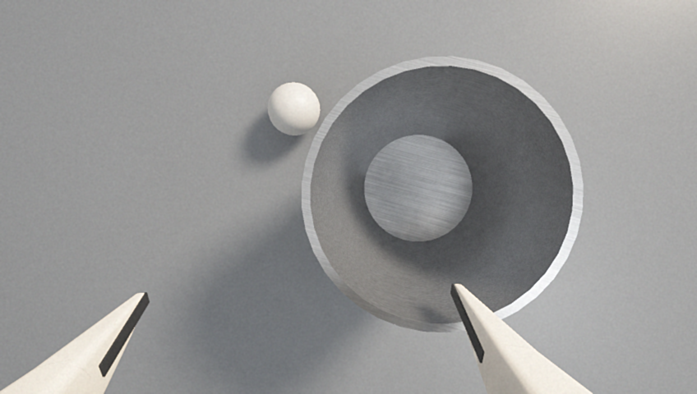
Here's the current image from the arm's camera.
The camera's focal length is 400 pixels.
> Along the approach axis only, how far from the fingertips to the cup @ (441, 192)?
3.3in
> How far back from the lens is the ball @ (293, 108)?
7.6in
> In gripper-forward terms, how far away is point (39, 322) from the tips?
3.5in
> Q: lateral offset of the ball @ (293, 108) from the end effector's fingertips.
0.3in left
> What is the lateral distance, with direction, from the gripper tips to the cup @ (441, 192)?
2.7in right
